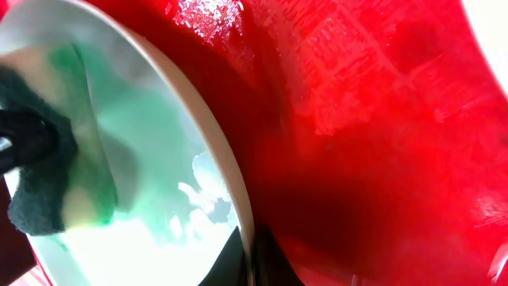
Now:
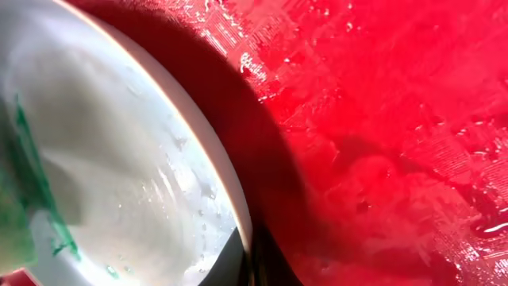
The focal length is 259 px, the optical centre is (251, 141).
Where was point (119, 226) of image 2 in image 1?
[173, 176]
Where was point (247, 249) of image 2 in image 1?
on the gripper
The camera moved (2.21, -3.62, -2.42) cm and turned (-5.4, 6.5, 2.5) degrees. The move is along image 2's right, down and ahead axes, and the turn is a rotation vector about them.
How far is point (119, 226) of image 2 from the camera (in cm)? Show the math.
Same point in image 1: (173, 176)
Lens distortion: small
With the camera's turn undone = (173, 176) rotated by (5.4, -6.5, -2.5) degrees = (142, 156)
Parallax in y = 156 - 226 = -70 px
Pixels from centre = 156 - 141 = 15 px
Depth = (focal length * move down - pixels from centre * move ahead) / parallax = (259 * (-3.62) - 15 * (-2.42)) / (-70) = (-937.58 - (-36.3)) / (-70) = -901.28 / (-70) = 12.9 cm
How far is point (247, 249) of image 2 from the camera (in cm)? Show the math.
Same point in image 1: it moves with the camera, so can't triangulate
Depth ~ 7.7 cm
